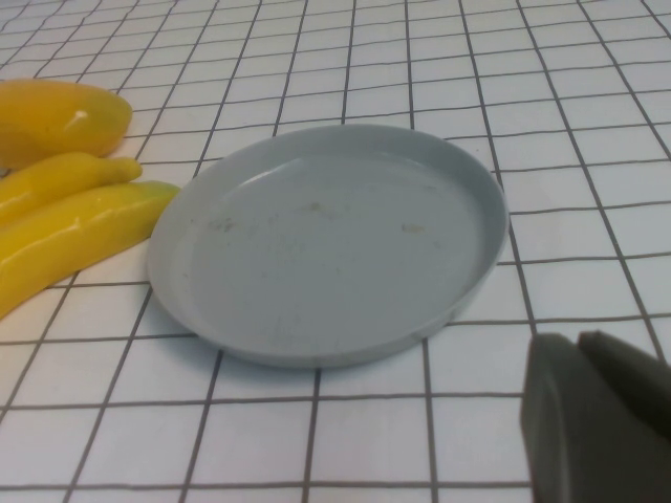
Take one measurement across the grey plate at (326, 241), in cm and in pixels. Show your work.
Actual size ~ 18.3 cm
Edge pixels: (149, 246), (504, 246)
Apparent size = 504 - 149 = 355 px
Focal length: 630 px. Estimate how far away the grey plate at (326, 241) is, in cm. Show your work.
Depth = focal length * actual size / apparent size = 630 * 18.3 / 355 = 32.5 cm
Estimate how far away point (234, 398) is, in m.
0.276
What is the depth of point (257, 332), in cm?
29.8
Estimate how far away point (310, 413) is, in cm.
26.6
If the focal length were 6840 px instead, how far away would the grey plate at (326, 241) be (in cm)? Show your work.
Depth = focal length * actual size / apparent size = 6840 * 18.3 / 355 = 352.6 cm
